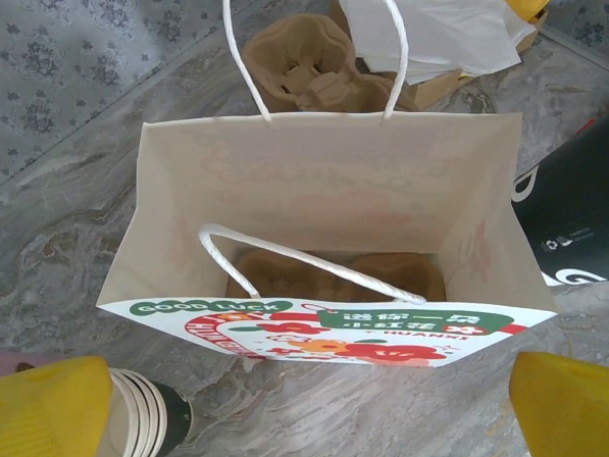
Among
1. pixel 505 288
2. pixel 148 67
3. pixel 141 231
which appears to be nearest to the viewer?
pixel 505 288

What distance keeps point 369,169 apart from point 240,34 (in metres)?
0.463

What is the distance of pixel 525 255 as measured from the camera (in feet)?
0.615

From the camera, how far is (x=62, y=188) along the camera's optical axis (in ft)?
1.782

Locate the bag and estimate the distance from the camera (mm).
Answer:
(327, 174), 281 mm

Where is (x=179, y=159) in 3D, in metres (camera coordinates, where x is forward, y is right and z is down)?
(0.257, -0.081, -0.044)

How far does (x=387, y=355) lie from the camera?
33.9 centimetres

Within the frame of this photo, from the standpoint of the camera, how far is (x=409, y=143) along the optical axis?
0.239 meters

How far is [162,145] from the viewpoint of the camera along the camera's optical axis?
0.791ft

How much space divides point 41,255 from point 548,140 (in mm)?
659

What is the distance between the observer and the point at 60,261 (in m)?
0.501

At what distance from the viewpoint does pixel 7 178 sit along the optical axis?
57.2 centimetres

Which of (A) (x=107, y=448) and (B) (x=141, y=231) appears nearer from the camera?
(B) (x=141, y=231)

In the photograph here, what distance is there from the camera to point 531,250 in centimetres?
18.3

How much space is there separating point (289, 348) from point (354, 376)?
0.376ft

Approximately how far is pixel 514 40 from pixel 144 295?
0.525 m

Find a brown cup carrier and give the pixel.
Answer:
(338, 276)

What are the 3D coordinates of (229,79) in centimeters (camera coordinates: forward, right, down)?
(58.8, -11.2, -22.1)

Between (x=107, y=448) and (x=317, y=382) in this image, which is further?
(x=317, y=382)
